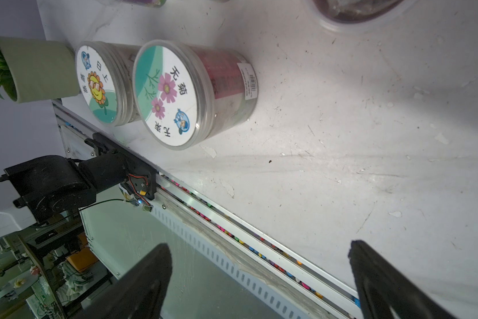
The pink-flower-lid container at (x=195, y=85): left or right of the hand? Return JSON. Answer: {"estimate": "left"}
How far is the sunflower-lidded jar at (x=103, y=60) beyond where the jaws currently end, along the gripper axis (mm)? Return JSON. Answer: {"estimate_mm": 136}
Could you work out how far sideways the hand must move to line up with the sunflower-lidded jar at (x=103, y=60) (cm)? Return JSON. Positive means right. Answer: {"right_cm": -15.1}
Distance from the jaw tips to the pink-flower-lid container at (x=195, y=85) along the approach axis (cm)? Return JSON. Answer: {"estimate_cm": 8.0}
